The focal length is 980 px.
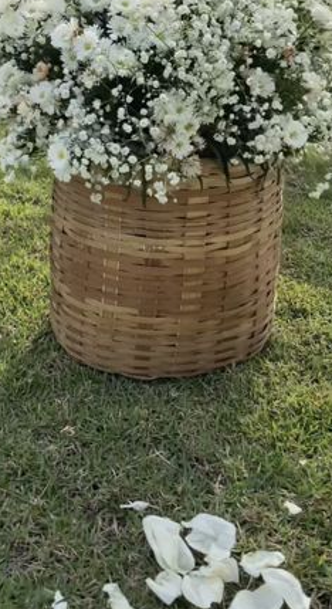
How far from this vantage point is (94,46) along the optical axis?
44.6 inches

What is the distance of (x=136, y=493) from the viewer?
1196 millimetres

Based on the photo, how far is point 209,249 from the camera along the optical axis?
1302 millimetres

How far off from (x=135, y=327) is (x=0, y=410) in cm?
21

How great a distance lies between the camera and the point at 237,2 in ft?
3.94

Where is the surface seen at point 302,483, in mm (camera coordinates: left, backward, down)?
(-165, -1213, 213)

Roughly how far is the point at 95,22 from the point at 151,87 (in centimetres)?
11

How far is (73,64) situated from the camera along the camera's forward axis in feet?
3.81

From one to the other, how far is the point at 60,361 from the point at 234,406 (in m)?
0.27

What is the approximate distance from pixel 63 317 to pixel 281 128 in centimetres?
44

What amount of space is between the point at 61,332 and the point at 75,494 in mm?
309

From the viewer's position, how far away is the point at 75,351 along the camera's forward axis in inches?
56.1

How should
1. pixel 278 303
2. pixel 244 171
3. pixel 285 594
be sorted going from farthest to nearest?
pixel 278 303 → pixel 244 171 → pixel 285 594

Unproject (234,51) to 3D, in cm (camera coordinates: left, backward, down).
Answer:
(-9, -119, -31)

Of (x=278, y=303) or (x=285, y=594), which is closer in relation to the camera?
(x=285, y=594)

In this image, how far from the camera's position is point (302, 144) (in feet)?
4.01

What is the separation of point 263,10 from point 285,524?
62cm

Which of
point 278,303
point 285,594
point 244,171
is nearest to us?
point 285,594

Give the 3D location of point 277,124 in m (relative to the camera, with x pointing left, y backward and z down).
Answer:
(-0.14, -1.20, -0.22)

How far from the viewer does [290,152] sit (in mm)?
1255

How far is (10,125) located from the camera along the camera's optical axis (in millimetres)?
1252

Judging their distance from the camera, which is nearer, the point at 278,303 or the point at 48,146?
the point at 48,146

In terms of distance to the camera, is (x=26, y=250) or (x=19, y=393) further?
(x=26, y=250)
